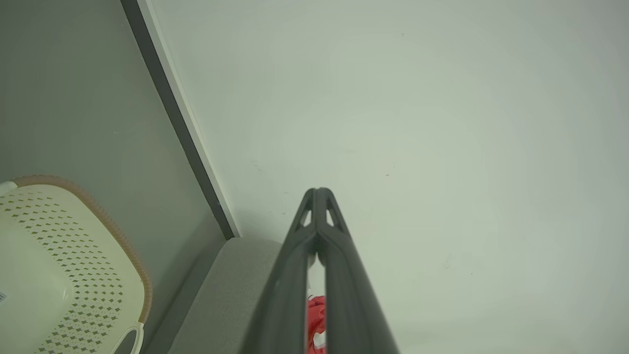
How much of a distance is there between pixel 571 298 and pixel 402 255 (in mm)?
554

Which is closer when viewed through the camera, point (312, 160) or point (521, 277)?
point (312, 160)

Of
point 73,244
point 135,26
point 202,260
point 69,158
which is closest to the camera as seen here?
point 73,244

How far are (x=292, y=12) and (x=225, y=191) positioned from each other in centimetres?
51.7

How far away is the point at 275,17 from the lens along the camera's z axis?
19.41 inches

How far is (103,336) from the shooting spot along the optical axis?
367 mm

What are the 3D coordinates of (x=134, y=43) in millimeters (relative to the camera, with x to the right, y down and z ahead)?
(-423, -332, 525)

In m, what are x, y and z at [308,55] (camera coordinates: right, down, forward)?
(-0.020, -0.295, 0.531)

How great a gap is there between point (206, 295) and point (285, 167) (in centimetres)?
39.9

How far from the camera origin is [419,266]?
2.741ft

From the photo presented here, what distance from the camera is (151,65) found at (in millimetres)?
546

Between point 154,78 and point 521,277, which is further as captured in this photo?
point 521,277

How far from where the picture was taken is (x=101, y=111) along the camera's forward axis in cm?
45.6

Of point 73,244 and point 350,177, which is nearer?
point 73,244

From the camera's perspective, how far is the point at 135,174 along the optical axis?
533 mm

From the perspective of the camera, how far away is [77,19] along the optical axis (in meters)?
0.404

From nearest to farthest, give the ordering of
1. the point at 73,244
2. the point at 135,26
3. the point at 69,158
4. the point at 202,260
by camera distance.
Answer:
the point at 73,244 < the point at 69,158 < the point at 135,26 < the point at 202,260

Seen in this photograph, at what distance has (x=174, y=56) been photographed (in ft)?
1.768

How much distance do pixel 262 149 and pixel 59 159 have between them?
40.8 centimetres

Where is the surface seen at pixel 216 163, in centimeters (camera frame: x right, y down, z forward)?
(-29.2, -6.7, 69.0)

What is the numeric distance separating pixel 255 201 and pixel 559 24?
86.0 centimetres

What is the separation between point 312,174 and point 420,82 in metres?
0.362

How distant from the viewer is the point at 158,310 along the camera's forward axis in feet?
1.891
